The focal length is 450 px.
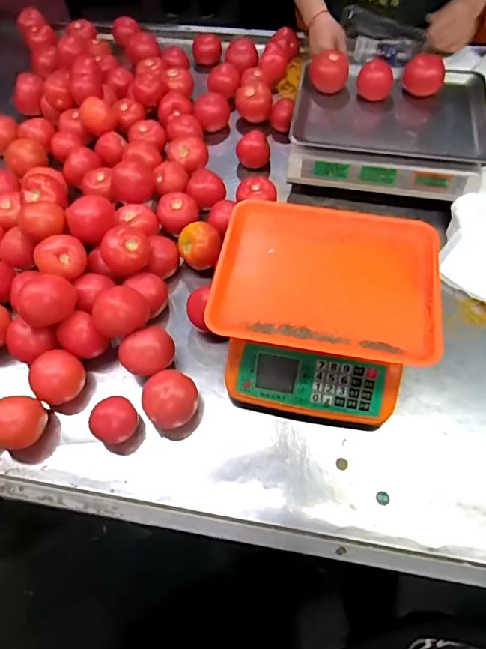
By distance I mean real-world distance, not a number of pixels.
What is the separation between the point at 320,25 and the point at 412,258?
637mm

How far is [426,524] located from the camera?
1.860ft

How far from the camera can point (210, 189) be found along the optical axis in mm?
814

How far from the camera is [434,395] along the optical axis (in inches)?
26.00

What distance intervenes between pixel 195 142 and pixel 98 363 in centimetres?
45.8

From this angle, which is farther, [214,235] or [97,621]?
[97,621]

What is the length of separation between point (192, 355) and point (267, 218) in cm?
24.2

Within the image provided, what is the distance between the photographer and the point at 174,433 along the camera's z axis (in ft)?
2.143

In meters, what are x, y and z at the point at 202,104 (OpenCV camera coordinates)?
(-0.083, -0.449, 0.904)

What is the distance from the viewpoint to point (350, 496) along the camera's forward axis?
59.2 cm

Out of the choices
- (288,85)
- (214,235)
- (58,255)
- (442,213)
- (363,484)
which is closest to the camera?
(363,484)

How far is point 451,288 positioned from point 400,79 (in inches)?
16.51

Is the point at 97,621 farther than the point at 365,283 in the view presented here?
Yes

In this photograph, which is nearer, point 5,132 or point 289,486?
point 289,486

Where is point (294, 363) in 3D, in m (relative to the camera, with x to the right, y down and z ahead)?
(0.070, 0.052, 0.608)

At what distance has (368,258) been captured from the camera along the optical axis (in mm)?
631

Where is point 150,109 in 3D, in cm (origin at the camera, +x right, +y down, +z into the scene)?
(-20.4, -47.3, 97.7)

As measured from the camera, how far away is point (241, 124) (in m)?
0.960

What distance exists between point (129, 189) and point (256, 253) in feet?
0.961

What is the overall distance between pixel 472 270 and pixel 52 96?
87.3 cm

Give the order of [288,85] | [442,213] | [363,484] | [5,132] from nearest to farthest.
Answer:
1. [363,484]
2. [442,213]
3. [5,132]
4. [288,85]

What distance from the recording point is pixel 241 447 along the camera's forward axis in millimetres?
649

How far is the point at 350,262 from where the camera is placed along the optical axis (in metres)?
0.632
